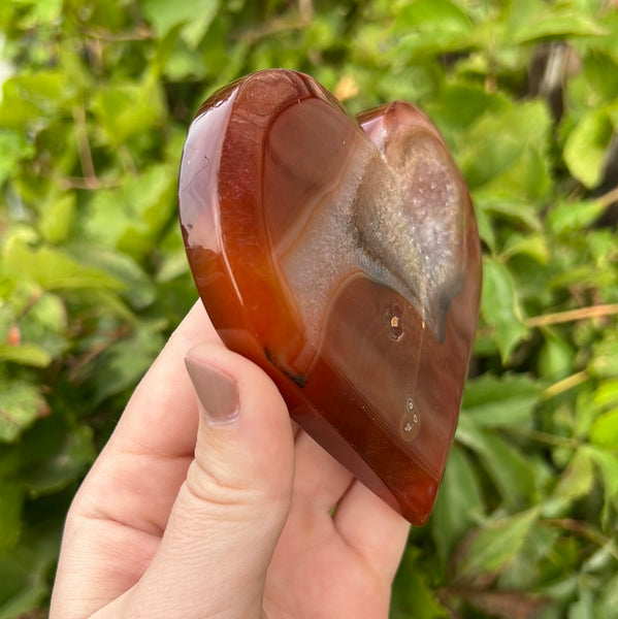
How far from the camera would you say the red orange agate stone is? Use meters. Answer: 0.198m
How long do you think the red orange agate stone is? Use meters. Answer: 0.090m
